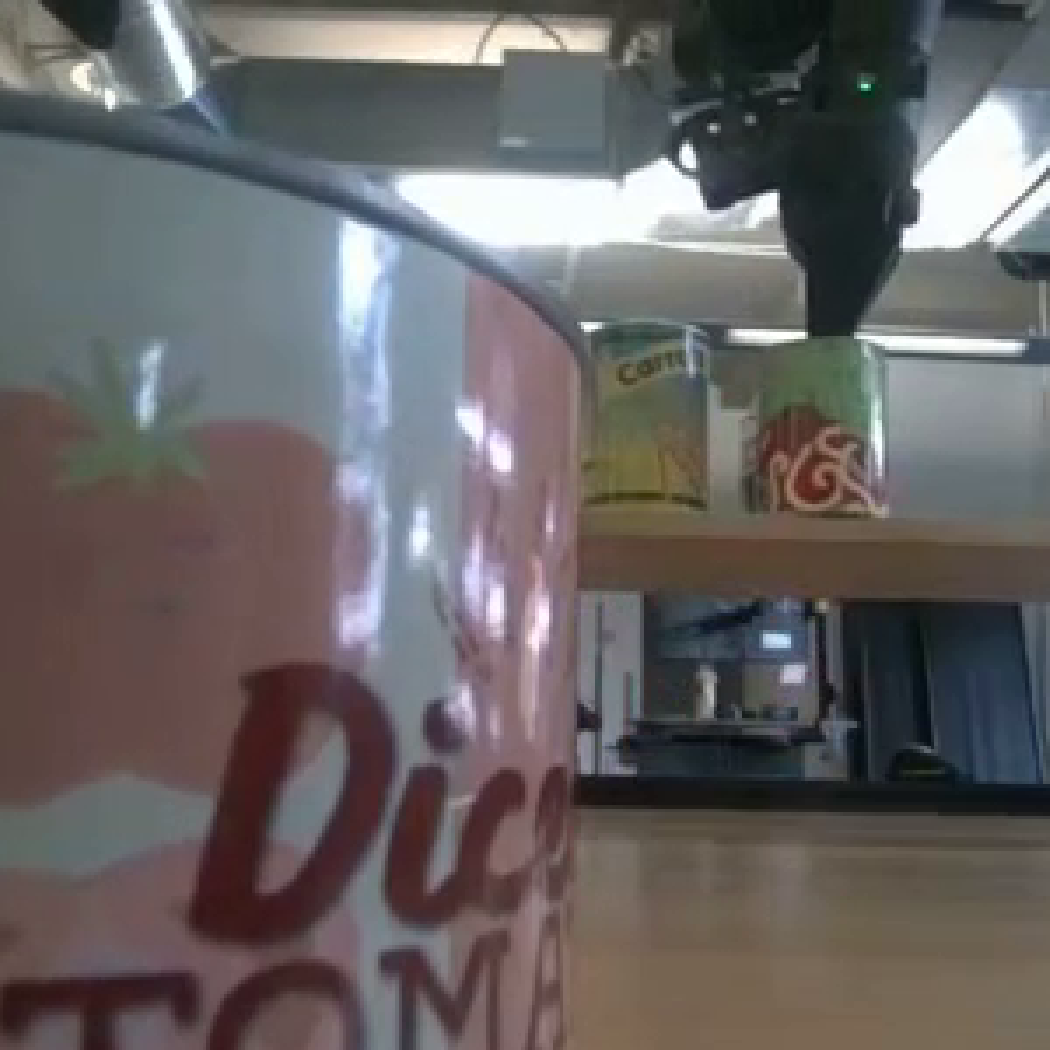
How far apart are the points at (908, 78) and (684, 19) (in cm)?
12.5
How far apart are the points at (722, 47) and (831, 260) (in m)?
0.14
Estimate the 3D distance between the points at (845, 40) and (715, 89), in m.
0.07
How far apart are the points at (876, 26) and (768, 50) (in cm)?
6.1
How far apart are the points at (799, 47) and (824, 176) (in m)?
0.11
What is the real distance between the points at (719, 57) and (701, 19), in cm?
2.2
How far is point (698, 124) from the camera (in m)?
0.56
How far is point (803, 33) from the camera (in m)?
0.59
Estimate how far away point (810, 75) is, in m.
0.56
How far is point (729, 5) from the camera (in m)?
0.59
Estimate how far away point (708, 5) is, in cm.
59.1
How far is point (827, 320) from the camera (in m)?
0.57
